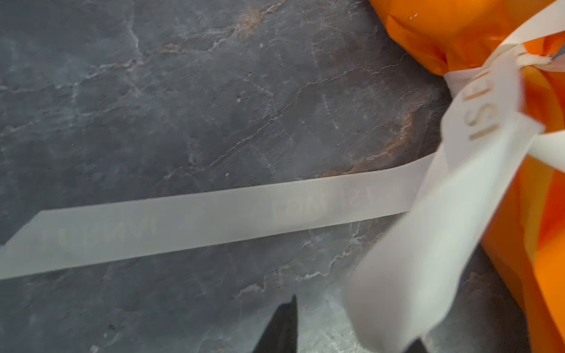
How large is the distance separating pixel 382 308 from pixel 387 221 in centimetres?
10.4

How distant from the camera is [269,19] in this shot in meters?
0.18

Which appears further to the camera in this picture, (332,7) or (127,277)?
(332,7)

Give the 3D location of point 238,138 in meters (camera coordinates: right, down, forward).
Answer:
(-0.022, -0.020, 0.172)

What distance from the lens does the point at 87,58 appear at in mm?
171

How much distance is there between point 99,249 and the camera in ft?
0.54

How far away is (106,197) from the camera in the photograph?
166mm

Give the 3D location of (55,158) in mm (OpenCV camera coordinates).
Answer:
(-107, -9, 166)

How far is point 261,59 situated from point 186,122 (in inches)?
2.11

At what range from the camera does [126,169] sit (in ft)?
0.55

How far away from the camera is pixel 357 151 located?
6.92 inches

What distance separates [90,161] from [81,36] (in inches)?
2.46

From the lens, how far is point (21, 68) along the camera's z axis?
0.17 meters

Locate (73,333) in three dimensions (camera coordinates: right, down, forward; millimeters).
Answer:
(-92, 65, 160)

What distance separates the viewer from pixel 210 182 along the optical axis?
16.9 cm

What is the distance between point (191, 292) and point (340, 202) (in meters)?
0.09

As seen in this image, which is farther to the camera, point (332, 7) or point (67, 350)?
point (332, 7)

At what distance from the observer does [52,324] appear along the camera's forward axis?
0.16m

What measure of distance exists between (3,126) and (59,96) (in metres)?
0.03

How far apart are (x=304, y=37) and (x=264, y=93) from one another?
43 mm
